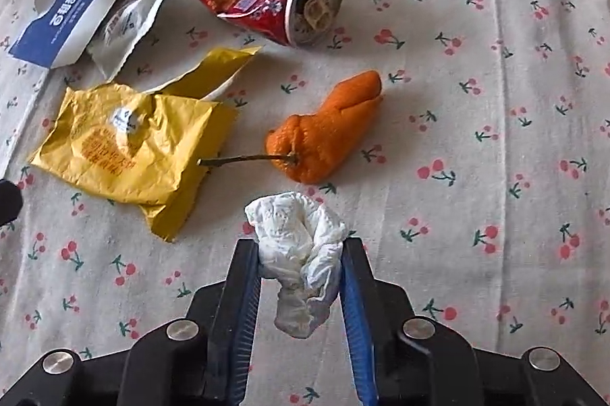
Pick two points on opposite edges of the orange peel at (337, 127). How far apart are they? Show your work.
Actual size: about 6.3 cm
Opposite edges: (278, 168), (382, 98)
Apparent size = sqrt((382 - 278)^2 + (168 - 98)^2) = 125 px
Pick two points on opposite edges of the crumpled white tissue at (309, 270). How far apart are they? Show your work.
Actual size: about 4.0 cm
Opposite edges: (288, 190), (323, 323)
Apparent size = sqrt((323 - 288)^2 + (323 - 190)^2) = 138 px
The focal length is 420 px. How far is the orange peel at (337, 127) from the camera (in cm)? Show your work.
Depth = focal length * actual size / apparent size = 420 * 6.3 / 125 = 21.2 cm
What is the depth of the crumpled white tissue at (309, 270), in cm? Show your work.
Depth = focal length * actual size / apparent size = 420 * 4.0 / 138 = 12.2 cm
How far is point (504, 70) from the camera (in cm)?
21.7
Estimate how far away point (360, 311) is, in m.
0.083
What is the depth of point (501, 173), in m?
0.193
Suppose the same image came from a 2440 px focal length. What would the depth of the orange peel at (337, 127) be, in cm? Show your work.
Depth = focal length * actual size / apparent size = 2440 * 6.3 / 125 = 123.0 cm
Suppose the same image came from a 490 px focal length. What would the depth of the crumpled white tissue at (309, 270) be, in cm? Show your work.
Depth = focal length * actual size / apparent size = 490 * 4.0 / 138 = 14.2 cm
